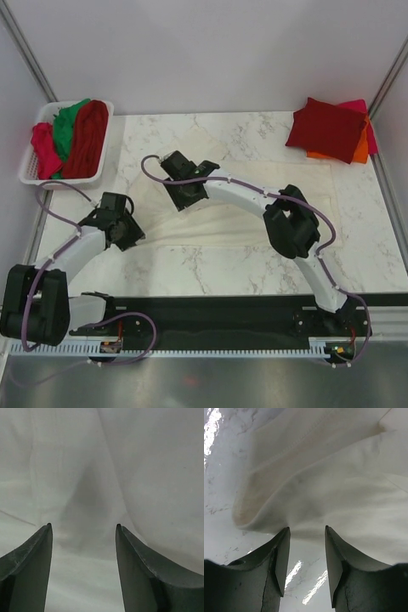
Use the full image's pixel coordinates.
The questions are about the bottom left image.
> how far left or right do the fingers have to go to be in line with the white cloth at (x=168, y=441)
I need it in centimetres. Reply in plain English.
Compared with the fingertips, the white cloth at (x=168, y=441) sits off to the side by 6.0 centimetres right.
> how much further forward from the jaw tips to the white cloth at (x=168, y=441)
I need it in centimetres. Reply in plain English.
The gripper's remaining advance to be level with the white cloth at (x=168, y=441) is 5.9 centimetres.
